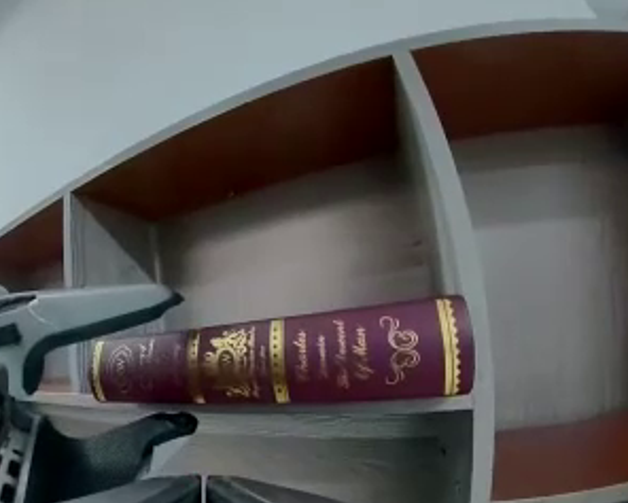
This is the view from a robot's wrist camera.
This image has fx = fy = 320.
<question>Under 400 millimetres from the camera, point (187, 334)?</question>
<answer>yes</answer>
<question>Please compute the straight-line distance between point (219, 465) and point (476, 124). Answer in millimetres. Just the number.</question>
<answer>434</answer>
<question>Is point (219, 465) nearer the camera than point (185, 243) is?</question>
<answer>yes</answer>
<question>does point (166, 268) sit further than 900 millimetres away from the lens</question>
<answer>no</answer>
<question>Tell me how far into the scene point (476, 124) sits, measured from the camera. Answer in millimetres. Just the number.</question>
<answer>296</answer>
